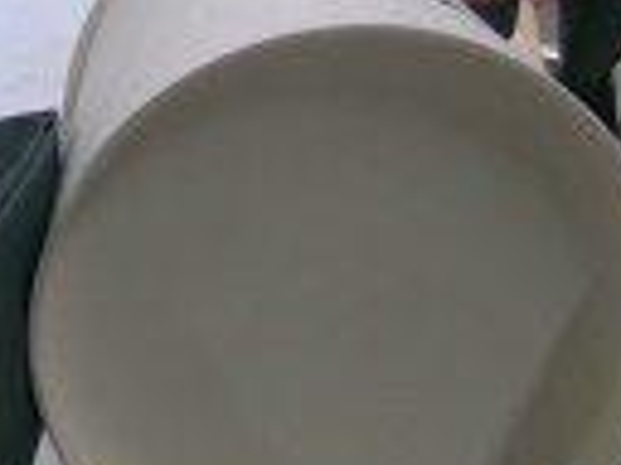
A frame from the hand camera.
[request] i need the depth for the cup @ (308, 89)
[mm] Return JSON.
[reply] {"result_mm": 77}
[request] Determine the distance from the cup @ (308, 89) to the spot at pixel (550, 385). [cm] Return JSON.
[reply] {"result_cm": 3.1}
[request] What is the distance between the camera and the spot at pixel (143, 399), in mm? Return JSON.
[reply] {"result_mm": 82}
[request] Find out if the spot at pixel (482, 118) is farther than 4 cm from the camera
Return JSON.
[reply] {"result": true}
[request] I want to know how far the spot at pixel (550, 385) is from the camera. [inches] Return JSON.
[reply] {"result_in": 3.4}
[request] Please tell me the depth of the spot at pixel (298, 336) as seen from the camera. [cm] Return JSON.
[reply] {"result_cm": 8.2}
